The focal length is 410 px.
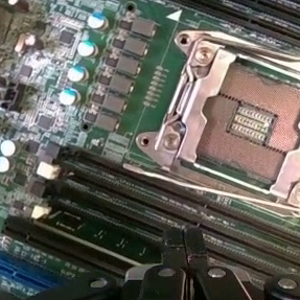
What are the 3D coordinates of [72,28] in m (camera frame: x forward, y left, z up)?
(0.213, 0.041, 0.064)

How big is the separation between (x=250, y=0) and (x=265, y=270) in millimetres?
135

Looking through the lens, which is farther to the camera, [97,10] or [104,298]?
[97,10]

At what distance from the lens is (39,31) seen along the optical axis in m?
0.215

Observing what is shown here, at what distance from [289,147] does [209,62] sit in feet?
0.190

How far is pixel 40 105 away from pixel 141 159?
6.1 centimetres

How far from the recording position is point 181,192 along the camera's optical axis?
0.691 ft

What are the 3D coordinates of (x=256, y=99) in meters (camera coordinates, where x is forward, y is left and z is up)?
(0.205, -0.053, 0.025)

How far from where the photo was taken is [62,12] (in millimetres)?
213

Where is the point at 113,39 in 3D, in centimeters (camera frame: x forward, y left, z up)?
(21.0, 1.9, 5.8)

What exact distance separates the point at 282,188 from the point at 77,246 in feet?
0.350

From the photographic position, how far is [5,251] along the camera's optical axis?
0.225 meters

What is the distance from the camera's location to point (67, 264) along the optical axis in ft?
0.730

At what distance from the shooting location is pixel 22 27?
215 millimetres

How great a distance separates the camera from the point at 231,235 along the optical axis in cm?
20.9

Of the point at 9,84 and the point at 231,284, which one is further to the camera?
the point at 9,84

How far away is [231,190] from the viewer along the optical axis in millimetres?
209

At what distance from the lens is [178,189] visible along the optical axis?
0.691 ft

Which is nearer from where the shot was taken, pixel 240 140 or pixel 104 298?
pixel 104 298

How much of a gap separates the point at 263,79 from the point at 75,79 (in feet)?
0.308

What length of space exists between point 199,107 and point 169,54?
0.105 ft
